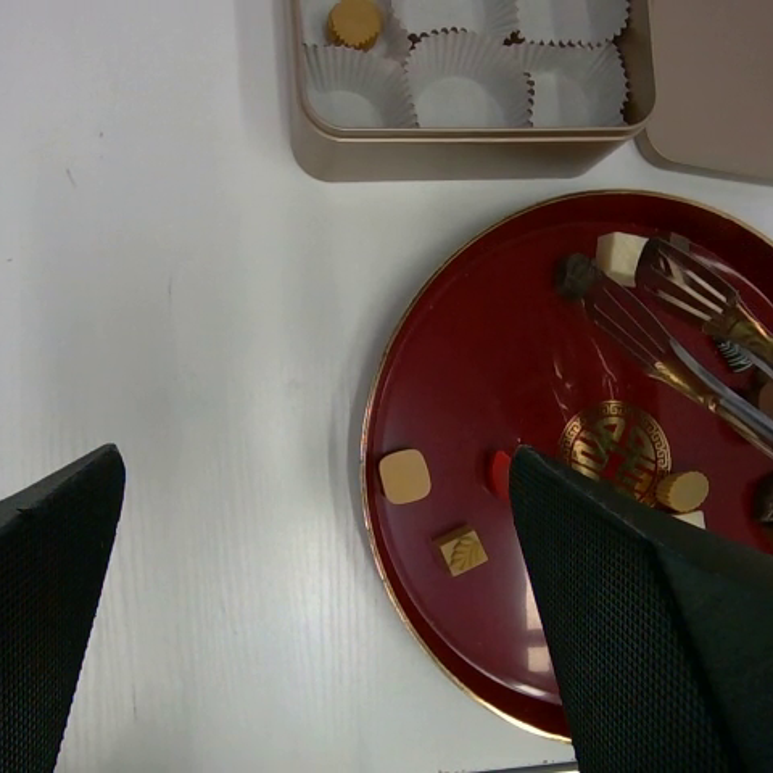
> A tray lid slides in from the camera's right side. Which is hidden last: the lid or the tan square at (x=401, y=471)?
the tan square
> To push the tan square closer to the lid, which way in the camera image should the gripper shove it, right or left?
right
